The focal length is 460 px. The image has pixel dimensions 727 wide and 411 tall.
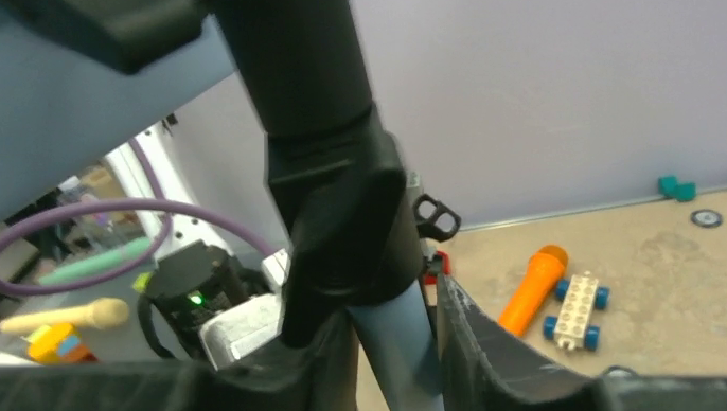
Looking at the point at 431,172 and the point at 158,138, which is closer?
the point at 158,138

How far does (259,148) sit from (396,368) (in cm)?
66.8

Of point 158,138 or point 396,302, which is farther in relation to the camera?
point 158,138

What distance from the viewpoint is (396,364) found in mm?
122

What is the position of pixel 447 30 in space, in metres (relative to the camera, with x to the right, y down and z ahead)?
(0.115, -0.236, 0.622)

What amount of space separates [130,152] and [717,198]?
32.26 inches

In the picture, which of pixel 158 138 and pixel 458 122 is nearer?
pixel 158 138

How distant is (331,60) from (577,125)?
0.676m

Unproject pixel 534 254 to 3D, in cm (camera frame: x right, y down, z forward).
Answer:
(23.6, 6.8, 61.3)

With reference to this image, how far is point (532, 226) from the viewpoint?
2.408ft

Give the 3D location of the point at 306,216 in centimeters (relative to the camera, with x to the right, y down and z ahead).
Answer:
(-1.2, 0.2, 9.9)

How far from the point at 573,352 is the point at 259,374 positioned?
0.541 m

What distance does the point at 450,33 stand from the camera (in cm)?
62.4

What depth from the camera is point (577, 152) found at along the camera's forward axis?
699 mm

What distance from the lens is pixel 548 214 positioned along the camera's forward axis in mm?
759

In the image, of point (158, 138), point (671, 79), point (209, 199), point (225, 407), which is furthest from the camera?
point (209, 199)

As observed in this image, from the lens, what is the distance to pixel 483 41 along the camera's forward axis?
62.5 centimetres

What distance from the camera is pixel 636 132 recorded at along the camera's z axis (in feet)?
2.206

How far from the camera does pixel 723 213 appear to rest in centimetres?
65.7

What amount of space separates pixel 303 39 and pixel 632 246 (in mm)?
694

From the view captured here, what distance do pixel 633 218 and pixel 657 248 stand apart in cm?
7.6

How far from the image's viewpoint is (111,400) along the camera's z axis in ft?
0.111

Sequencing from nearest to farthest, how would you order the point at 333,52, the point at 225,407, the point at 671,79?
the point at 225,407 < the point at 333,52 < the point at 671,79
